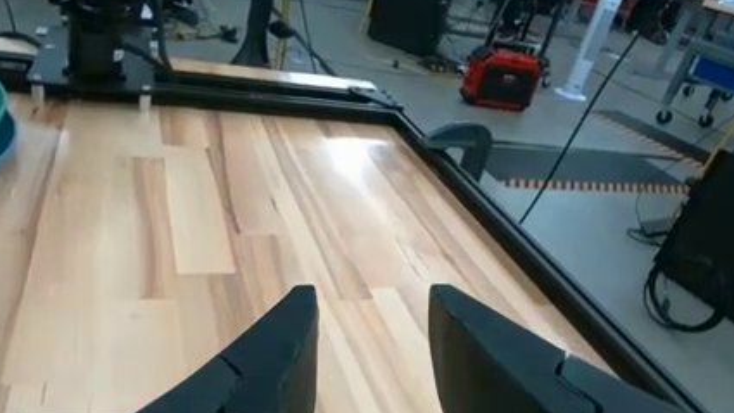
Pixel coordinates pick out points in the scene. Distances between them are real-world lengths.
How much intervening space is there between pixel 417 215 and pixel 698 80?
3.932m

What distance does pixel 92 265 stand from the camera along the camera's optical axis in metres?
0.358

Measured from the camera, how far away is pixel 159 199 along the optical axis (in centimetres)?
44.6

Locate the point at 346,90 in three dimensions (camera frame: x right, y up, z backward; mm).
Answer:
(-29, 156, -756)

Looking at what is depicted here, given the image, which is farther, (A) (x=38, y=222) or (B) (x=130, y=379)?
(A) (x=38, y=222)

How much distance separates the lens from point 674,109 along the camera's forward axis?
14.009 feet

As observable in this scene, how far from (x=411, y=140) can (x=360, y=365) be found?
0.379 m

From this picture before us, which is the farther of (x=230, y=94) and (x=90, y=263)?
(x=230, y=94)

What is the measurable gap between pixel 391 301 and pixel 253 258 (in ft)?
0.348

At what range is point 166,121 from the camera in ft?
1.886

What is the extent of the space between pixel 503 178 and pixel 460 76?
1646 millimetres

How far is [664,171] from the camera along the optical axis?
3.395 meters

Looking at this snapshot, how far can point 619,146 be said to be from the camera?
363.4 centimetres

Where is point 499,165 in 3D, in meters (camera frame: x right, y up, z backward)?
(0.640, 0.201, -2.776)

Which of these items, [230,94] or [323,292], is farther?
[230,94]

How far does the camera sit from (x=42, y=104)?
0.540m

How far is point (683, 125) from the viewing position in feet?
13.381

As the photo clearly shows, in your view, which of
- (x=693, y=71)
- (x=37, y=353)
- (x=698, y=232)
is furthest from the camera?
(x=693, y=71)

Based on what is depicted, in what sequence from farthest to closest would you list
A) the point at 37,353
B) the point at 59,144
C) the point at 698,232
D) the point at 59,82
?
1. the point at 698,232
2. the point at 59,82
3. the point at 59,144
4. the point at 37,353

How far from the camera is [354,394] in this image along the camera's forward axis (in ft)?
1.057

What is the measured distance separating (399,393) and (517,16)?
12.825 ft

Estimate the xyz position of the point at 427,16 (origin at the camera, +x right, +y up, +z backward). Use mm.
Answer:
(416, 1333, -3970)

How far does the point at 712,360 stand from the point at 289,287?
1898 millimetres
